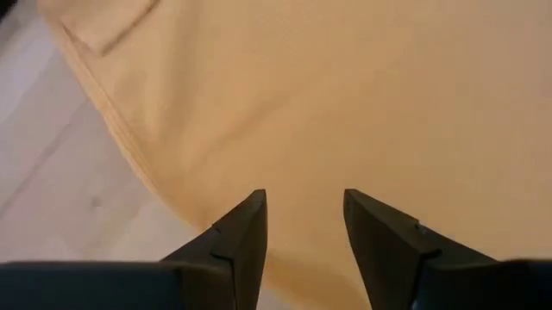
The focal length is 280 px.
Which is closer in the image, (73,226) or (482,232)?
(482,232)

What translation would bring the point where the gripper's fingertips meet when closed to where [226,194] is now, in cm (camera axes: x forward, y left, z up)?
(9.6, 4.8, -0.8)

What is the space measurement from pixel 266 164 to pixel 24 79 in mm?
222

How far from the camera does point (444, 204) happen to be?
0.190 metres

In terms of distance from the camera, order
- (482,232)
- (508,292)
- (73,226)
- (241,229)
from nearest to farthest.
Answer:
(508,292), (241,229), (482,232), (73,226)

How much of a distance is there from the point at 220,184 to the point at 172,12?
0.150 m

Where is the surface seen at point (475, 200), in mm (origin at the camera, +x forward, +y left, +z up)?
(188, -134, -29)

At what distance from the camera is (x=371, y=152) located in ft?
0.654

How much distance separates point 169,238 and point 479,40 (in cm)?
27.1

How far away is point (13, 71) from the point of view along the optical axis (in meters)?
0.238

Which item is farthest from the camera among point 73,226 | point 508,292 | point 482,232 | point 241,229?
point 73,226

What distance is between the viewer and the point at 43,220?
0.218 metres

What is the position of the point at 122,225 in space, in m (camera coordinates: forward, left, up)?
(0.211, 0.118, -0.051)

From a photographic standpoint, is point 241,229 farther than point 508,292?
Yes

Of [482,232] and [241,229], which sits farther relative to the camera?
[482,232]

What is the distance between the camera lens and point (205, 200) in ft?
0.678

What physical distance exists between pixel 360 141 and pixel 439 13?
0.379ft

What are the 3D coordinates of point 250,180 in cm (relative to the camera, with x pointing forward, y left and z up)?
(20.6, 2.0, -1.7)

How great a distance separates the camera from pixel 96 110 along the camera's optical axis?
0.740 feet

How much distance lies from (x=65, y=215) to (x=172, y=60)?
14.8 centimetres

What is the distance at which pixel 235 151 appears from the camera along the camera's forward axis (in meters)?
0.209

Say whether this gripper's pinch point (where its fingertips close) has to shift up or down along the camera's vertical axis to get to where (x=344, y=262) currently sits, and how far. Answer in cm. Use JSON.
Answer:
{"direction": "down", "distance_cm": 5.3}

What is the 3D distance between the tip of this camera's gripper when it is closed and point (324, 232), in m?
0.095

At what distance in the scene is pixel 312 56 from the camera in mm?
213

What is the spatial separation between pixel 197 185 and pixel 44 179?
12.8 centimetres

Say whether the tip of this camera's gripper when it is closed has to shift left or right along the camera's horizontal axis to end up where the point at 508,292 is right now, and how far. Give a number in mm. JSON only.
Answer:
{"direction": "right", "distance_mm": 21}

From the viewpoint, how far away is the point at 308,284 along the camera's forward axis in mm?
192
